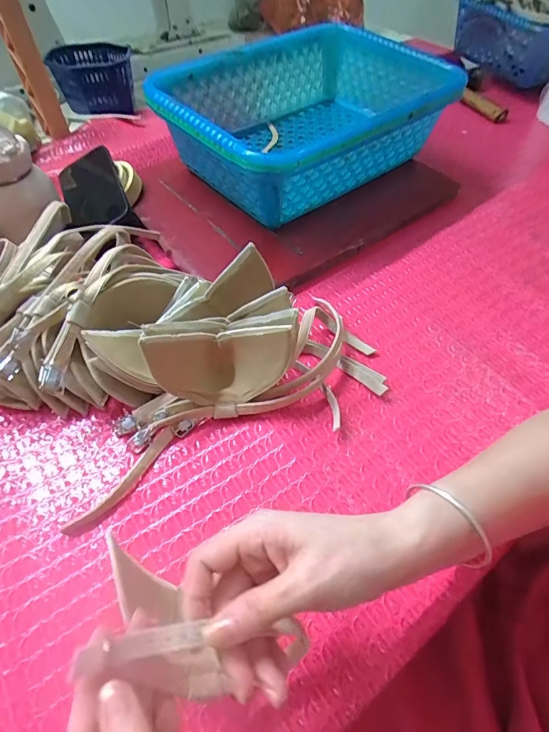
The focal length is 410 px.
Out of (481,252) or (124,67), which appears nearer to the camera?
(481,252)

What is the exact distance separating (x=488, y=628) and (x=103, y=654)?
0.32m

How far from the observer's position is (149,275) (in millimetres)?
391

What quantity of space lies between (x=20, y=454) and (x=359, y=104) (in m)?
0.68

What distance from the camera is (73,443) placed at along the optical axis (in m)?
0.36

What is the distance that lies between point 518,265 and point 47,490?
556 mm

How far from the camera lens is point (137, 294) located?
38.1 centimetres

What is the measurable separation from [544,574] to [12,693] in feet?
1.32

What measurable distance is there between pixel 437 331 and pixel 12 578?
0.43m

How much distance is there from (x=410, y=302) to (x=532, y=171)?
35.2 centimetres

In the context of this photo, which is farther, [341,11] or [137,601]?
[341,11]

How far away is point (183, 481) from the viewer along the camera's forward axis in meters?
0.34

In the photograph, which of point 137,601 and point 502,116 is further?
point 502,116

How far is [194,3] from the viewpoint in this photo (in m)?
1.02

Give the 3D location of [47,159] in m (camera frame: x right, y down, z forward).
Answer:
(-0.326, -0.296, 0.592)

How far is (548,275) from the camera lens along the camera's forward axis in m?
0.49

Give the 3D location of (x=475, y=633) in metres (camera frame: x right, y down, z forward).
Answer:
(0.169, 0.226, 0.348)

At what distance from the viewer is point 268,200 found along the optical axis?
472 millimetres

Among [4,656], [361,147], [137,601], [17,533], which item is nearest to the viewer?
[137,601]

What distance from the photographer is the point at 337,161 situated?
0.47 meters

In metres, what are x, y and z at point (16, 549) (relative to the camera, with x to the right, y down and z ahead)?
(-0.192, 0.136, 0.307)

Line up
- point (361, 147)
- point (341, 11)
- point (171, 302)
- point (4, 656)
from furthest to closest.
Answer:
1. point (341, 11)
2. point (361, 147)
3. point (171, 302)
4. point (4, 656)

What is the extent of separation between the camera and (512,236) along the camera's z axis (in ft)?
1.74
